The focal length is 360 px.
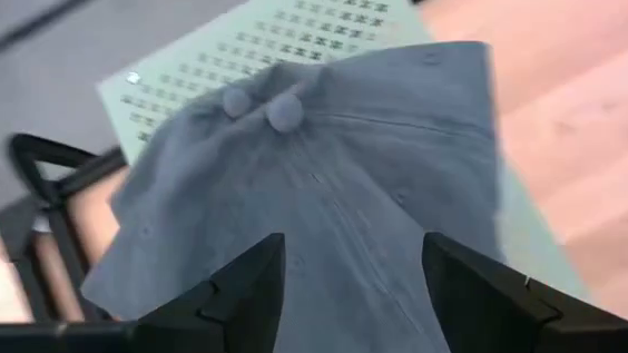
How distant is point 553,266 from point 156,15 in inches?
65.51

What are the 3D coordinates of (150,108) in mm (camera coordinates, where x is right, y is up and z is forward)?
(-119, 50, 266)

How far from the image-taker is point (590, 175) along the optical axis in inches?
14.18

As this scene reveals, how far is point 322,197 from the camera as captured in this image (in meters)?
0.18

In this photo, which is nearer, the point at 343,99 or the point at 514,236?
the point at 343,99

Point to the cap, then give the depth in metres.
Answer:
(327, 200), 0.179 metres

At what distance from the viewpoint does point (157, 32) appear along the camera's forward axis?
1.48 meters

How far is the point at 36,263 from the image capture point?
41.0cm

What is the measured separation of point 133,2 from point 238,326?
1793 mm

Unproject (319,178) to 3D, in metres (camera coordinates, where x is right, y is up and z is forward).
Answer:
(0.003, -0.001, 0.180)

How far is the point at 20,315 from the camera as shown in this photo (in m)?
0.41

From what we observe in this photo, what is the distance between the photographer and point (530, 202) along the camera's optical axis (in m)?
0.22

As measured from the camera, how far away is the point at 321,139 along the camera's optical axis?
18.0cm

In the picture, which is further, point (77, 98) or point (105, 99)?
point (77, 98)

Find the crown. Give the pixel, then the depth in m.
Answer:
(283, 113), 0.174 m

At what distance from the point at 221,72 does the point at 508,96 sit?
30.0 centimetres

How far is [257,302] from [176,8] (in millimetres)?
1671

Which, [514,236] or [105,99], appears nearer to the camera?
[514,236]

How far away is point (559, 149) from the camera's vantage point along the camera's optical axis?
368 mm
